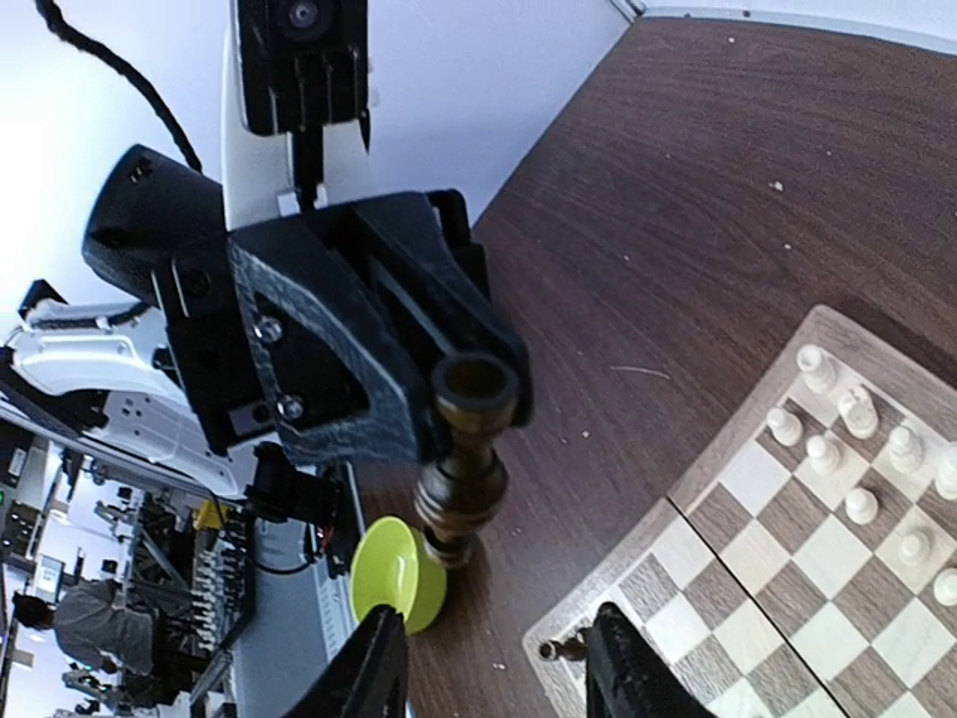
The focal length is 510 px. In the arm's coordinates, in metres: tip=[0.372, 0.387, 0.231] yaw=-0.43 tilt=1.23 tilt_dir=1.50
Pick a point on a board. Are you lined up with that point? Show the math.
Board: pixel (856, 620)
Going straight down, the gripper lands at: (768, 630)
Gap right in the image ≈ 0.044 m
Gap up in the image ≈ -0.008 m
Image right, in the arm's axes = (cos(yaw), sin(yaw)) = (cos(-0.43), sin(-0.43)) = (0.909, -0.417)
Image up, in the arm's axes = (-sin(yaw), cos(yaw)) = (0.417, 0.909)
Move = gap right × image right + gap up × image up = 0.044 × (0.909, -0.417) + (-0.008) × (0.417, 0.909) = (0.037, -0.026) m
New position = tip + move = (0.372, 0.387) + (0.037, -0.026) = (0.409, 0.361) m
Length of the move = √(0.037² + (-0.026)²) = 0.045 m
Lined up (within 0.02 m)? 0.045 ≥ 0.02, so no
